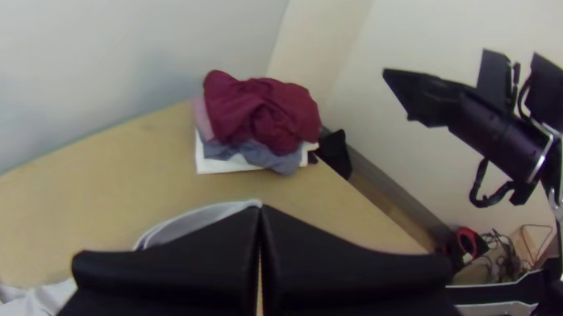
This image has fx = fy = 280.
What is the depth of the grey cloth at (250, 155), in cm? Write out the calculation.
Physical size: about 20.8 cm
Edges: (203, 151), (300, 160)
Size in pixels = sqrt((300 - 203)^2 + (160 - 151)^2) = 97 px
Depth = focal length * physical size / size in pixels = 280 * 20.8 / 97 = 60.0 cm
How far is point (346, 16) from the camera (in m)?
1.34
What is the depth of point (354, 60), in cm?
180.1
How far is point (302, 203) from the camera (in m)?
0.59
